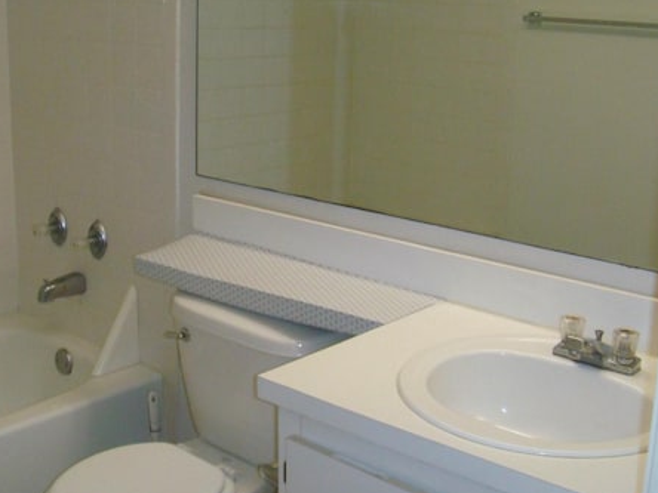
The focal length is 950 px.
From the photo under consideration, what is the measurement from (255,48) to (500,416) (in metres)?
1.34

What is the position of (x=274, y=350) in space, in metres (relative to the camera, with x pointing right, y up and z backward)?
(-0.11, -0.22, -2.01)

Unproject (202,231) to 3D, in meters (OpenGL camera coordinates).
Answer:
(-0.32, 0.04, -2.44)

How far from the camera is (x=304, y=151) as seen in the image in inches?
106

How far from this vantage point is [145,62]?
248 cm

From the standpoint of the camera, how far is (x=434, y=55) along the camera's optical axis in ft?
9.50

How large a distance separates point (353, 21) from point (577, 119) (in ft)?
2.55

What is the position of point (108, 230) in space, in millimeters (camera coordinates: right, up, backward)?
(-617, 46, -2664)

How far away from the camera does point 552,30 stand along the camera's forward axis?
2672mm

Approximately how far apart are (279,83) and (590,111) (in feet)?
2.86

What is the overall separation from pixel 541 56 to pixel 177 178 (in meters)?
1.08

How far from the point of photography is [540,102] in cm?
271

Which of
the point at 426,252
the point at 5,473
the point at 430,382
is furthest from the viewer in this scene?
the point at 5,473

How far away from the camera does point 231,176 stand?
8.06 ft

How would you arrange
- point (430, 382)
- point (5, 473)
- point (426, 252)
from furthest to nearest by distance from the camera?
point (5, 473) > point (426, 252) > point (430, 382)

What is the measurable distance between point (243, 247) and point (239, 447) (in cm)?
48

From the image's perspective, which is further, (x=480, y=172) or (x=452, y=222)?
(x=480, y=172)

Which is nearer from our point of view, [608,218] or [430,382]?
[430,382]

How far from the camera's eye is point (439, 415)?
145 cm

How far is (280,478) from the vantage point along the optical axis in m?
1.65

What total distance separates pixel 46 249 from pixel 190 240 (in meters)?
0.74

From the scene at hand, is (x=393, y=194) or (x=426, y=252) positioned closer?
(x=426, y=252)

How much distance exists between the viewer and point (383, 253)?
206 cm
